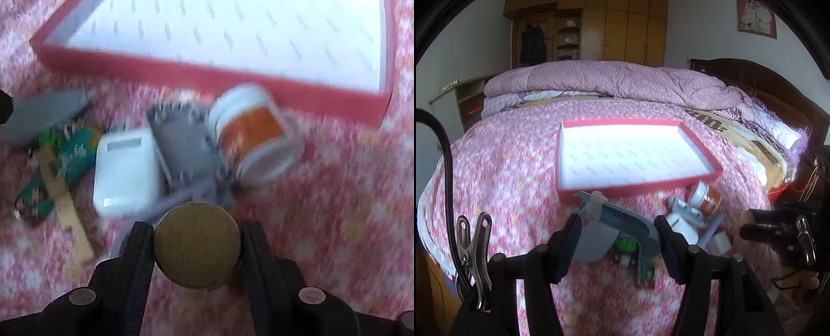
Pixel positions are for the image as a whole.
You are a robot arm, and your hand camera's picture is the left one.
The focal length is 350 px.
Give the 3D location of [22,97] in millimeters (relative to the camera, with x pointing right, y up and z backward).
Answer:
(-165, 61, -272)

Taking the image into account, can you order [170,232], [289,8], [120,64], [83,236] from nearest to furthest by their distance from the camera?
[170,232] → [83,236] → [120,64] → [289,8]

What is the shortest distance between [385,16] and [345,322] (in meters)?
0.248

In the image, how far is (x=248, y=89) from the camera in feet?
0.608

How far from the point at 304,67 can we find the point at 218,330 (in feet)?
0.596

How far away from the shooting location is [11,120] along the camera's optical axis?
0.788 ft

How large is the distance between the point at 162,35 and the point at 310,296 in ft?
0.821

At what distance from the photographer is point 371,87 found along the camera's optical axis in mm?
217

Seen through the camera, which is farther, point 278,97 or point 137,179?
point 278,97

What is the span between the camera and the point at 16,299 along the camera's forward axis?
0.180m

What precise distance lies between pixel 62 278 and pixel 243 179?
12.0cm

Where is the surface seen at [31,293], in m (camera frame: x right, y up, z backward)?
(-0.105, -0.078, -0.182)

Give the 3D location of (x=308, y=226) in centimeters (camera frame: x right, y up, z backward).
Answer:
(5.5, -3.2, -18.1)

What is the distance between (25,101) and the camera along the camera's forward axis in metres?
0.247

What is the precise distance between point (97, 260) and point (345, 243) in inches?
5.44

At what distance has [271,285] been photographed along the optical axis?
8.5cm

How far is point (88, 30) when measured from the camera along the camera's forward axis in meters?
0.299

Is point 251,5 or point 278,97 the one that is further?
point 251,5

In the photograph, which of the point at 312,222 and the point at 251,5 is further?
the point at 251,5

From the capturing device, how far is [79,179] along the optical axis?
0.218 meters

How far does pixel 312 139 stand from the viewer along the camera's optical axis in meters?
0.207

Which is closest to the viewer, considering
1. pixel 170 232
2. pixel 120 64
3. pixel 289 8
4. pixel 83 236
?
pixel 170 232

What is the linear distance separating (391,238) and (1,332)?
17.9 cm
